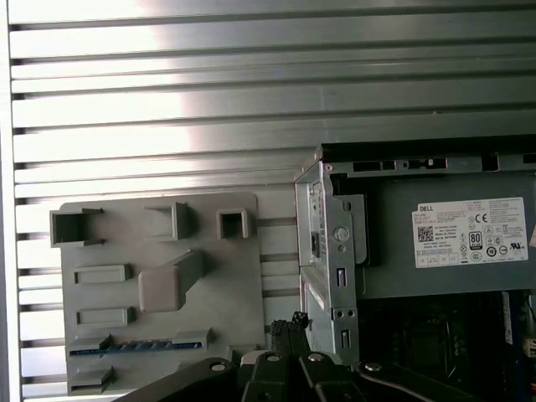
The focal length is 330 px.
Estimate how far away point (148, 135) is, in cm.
37.6
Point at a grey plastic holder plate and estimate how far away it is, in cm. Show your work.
Pixel: (224, 301)
Endpoints: (64, 299), (260, 286)
Span in the image = sqrt((260 - 64)^2 + (299 - 286)^2) = 196 px
Real span: about 21.6 cm
Distance from the camera = focal length * real span / span in the image = 330 * 21.6 / 196 = 36.4 cm
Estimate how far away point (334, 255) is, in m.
0.20
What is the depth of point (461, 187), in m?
0.22
